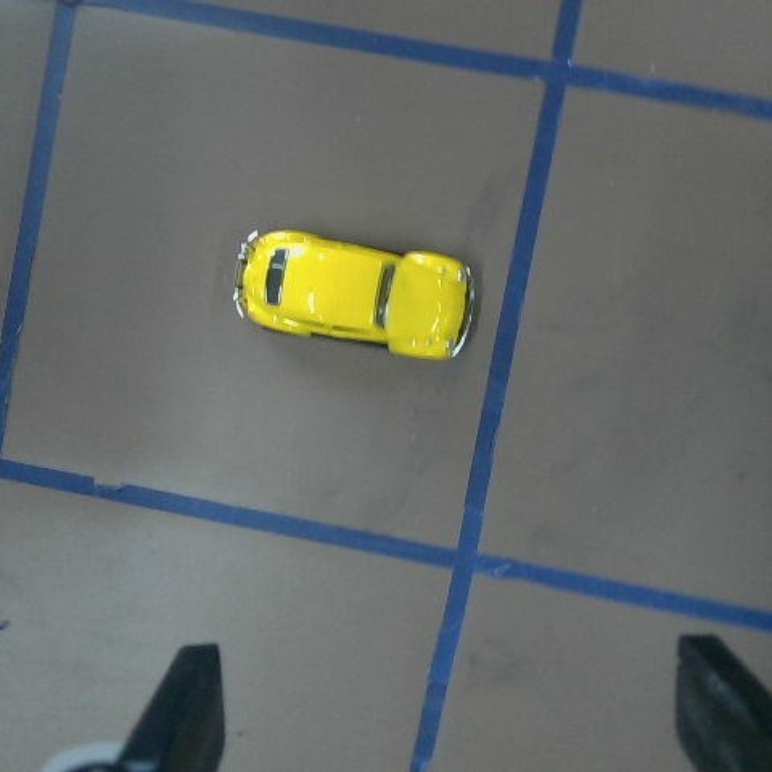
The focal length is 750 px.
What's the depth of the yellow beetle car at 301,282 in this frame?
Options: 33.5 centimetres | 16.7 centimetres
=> 33.5 centimetres
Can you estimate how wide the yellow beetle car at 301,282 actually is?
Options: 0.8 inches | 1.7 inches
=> 1.7 inches
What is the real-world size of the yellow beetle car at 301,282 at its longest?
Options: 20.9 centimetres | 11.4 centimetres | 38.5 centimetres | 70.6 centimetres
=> 11.4 centimetres
